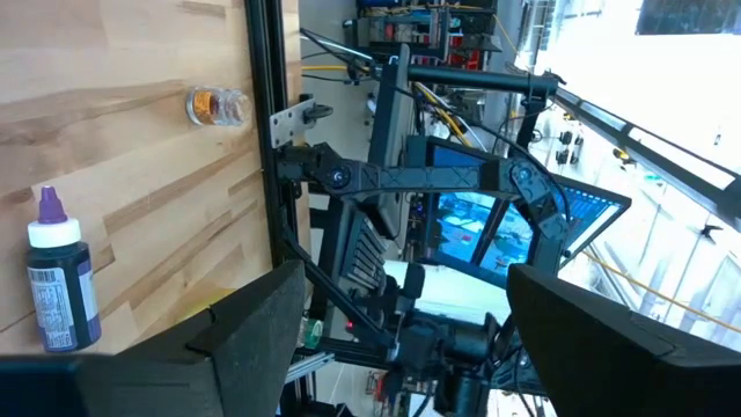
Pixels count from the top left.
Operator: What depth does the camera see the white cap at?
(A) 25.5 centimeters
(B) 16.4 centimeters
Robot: (A)
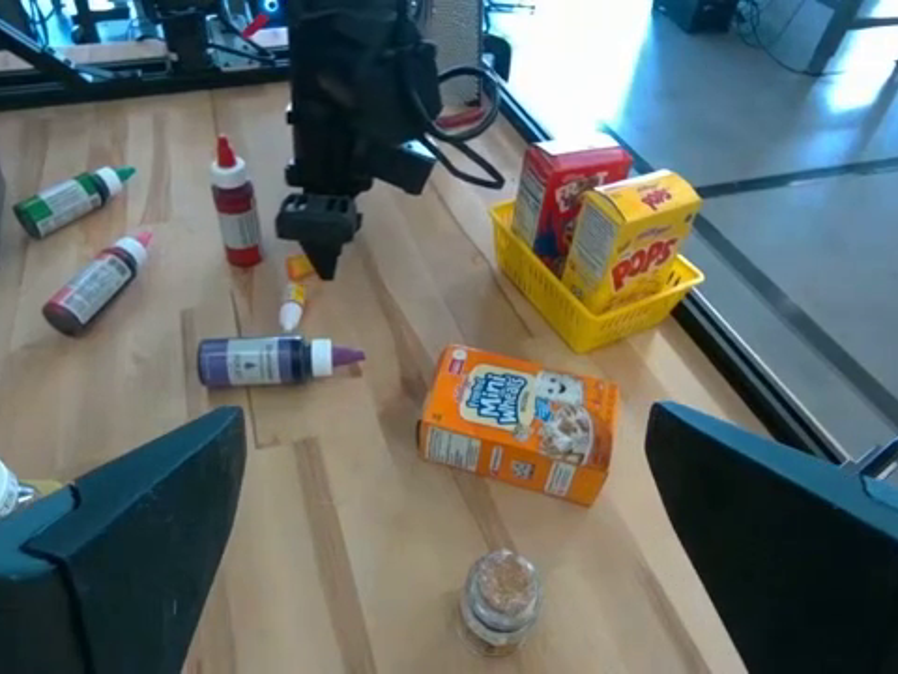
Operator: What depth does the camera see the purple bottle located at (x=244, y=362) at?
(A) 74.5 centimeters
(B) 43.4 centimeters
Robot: (B)
